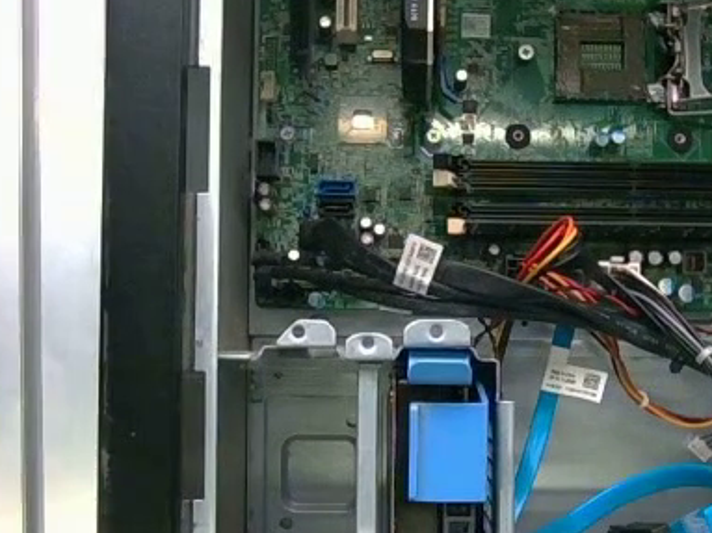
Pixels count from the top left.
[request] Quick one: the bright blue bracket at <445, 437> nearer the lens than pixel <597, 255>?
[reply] yes
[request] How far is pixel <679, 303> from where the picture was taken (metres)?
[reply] Somewhere near 0.325 m.
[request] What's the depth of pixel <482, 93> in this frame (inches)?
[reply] 13.5 in from the camera.
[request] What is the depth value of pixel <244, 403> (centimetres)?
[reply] The camera is 33.8 cm from pixel <244, 403>.
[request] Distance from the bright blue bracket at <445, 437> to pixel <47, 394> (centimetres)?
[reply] That's roughly 23.9 cm.
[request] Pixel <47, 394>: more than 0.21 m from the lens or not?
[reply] yes
